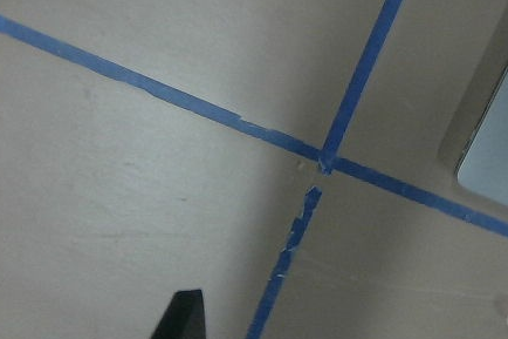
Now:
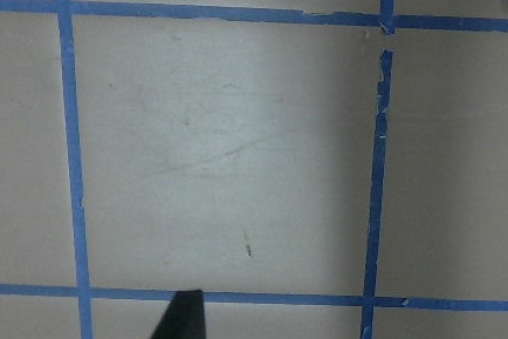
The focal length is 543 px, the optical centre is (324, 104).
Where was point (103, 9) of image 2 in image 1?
[20, 35]
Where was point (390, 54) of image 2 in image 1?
[318, 194]
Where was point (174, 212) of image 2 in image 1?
[22, 277]
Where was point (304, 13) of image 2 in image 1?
[241, 119]
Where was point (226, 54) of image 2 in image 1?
[140, 131]
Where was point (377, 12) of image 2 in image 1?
[320, 146]
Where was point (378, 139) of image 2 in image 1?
[276, 276]
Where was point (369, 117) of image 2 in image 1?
[273, 251]
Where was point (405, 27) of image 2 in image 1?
[344, 172]
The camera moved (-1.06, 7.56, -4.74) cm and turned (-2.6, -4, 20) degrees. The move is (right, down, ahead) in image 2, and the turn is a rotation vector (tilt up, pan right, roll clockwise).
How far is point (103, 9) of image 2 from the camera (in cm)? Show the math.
Same point in image 1: (20, 35)
Lens distortion: small
Without the rotation = (20, 35) rotated by (2.6, 4, -20) degrees = (58, 112)
Disparity in y = 112 - 9 = 103 px
Pixels from centre = 112 - 104 = 8 px
Depth = (focal length · move down - pixels from centre · move ahead) / disparity = (543 · 7.56 - 8 · (-4.74)) / 103 = (4105.08 - (-37.92)) / 103 = 4143 / 103 = 40.2 cm
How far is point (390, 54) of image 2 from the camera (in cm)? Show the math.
Same point in image 1: (318, 194)
Lens distortion: small
Without the rotation = (318, 194) rotated by (2.6, 4, -20) degrees = (382, 160)
Disparity in y = 160 - 54 = 106 px
Pixels from centre = 160 - 104 = 56 px
Depth = (focal length · move down - pixels from centre · move ahead) / disparity = (543 · 7.56 - 56 · (-4.74)) / 106 = (4105.08 - (-265.44)) / 106 = 4370.52 / 106 = 41.2 cm
